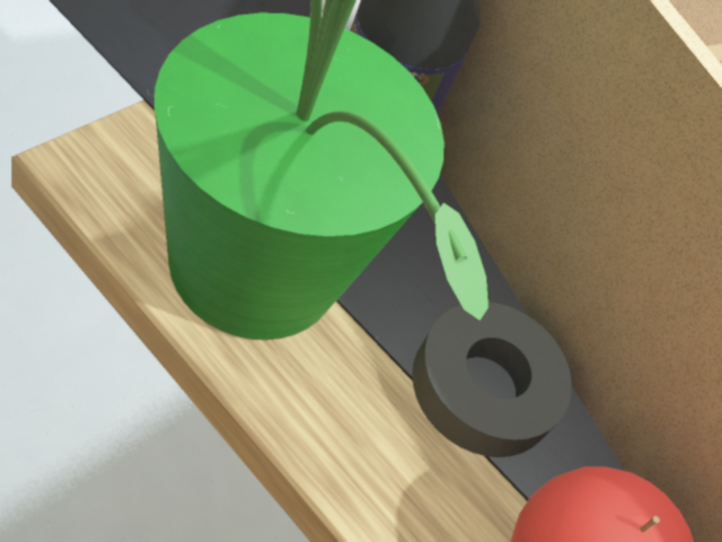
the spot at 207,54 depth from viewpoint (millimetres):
399
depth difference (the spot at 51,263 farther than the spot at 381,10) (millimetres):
758
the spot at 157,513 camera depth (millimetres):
1070
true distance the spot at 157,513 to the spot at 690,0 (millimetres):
750
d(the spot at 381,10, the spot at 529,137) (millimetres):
91
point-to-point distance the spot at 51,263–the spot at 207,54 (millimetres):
870
